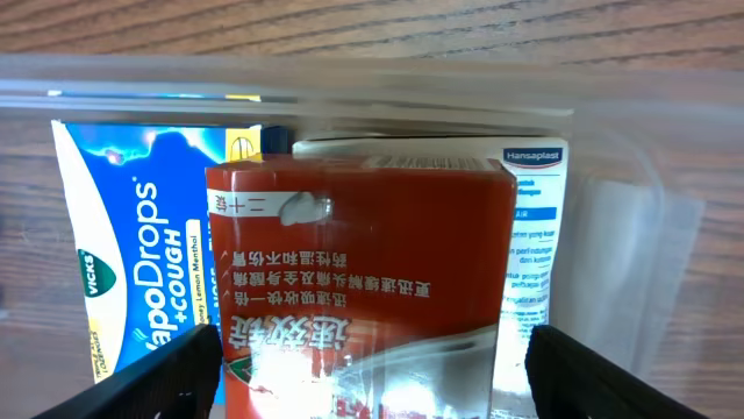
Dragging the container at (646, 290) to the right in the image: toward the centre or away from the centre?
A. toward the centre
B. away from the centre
B
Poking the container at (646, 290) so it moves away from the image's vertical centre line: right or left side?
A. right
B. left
B
